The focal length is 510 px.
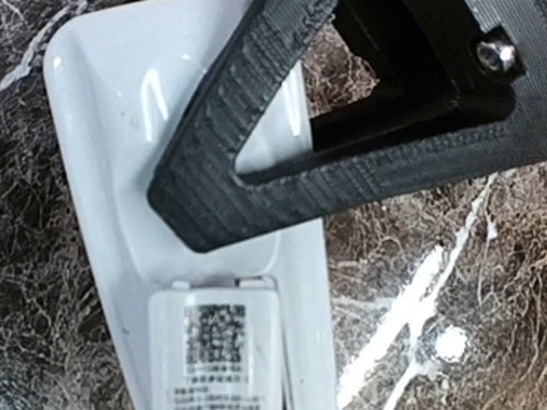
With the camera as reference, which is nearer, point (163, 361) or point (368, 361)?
point (163, 361)

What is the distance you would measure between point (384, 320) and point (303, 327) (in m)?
0.13

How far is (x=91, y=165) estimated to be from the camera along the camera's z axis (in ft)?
0.29

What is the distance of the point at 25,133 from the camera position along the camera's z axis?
20.5 centimetres

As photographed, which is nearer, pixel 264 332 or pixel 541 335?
pixel 264 332

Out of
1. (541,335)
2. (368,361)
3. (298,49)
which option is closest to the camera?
(298,49)

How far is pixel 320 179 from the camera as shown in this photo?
85 mm

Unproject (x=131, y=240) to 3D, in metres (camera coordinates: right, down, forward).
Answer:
(-0.026, 0.006, 0.091)

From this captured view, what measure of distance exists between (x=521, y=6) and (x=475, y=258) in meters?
0.18

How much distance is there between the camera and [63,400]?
19.2 cm

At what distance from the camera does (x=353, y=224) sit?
228 millimetres

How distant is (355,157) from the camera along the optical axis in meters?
0.09

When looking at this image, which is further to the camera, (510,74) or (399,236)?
(399,236)

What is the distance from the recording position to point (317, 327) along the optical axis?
108mm

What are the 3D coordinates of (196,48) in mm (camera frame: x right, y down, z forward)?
(-13, -28, 86)

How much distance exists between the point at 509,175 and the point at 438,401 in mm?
120

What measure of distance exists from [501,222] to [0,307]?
0.24m

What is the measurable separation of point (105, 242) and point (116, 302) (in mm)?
13

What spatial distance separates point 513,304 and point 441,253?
5.1 centimetres

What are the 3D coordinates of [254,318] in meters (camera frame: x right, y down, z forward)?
(-0.003, 0.020, 0.087)

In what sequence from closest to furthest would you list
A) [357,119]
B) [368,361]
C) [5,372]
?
[357,119] < [5,372] < [368,361]

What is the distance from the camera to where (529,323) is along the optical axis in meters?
0.24

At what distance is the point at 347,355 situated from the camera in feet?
0.72
